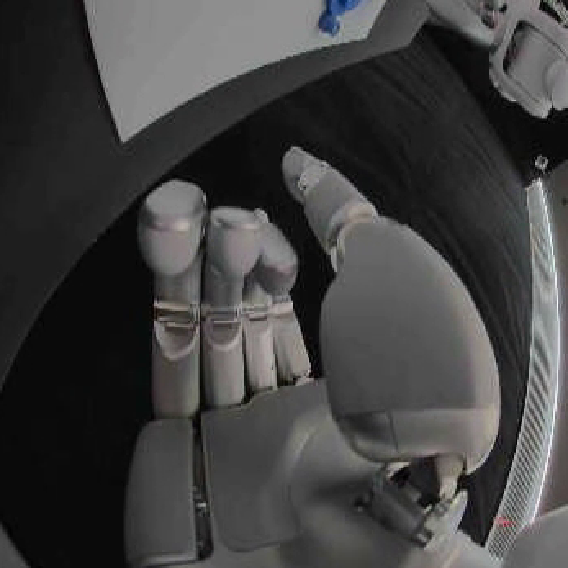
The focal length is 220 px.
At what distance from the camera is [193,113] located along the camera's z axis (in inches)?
6.99

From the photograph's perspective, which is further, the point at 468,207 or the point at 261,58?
the point at 468,207

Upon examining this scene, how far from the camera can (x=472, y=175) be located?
1.078 metres

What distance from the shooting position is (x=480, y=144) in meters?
1.210

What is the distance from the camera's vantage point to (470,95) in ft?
4.451

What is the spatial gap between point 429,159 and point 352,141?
20.74 inches

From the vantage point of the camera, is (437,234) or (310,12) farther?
(437,234)

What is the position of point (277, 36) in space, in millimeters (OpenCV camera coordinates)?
(-13, -190, 159)

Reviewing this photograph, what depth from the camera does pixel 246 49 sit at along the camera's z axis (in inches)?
5.90

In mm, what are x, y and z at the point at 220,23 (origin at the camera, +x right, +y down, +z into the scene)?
(-53, -148, 112)

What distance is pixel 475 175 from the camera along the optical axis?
1094 millimetres

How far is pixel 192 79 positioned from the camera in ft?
0.448

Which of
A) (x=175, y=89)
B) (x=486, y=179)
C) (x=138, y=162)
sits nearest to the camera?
(x=175, y=89)

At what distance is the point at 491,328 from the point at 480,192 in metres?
0.767

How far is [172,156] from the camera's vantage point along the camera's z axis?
0.646ft

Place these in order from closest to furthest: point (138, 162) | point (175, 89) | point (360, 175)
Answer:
point (175, 89) → point (138, 162) → point (360, 175)

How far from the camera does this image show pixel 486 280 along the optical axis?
965 mm

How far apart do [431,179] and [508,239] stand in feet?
3.256

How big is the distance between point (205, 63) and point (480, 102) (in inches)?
113.38

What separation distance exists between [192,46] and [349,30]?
246 mm

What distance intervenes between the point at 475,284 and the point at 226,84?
1.357m

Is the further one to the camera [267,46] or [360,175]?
[360,175]

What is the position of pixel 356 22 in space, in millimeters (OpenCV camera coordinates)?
(94, -297, 210)
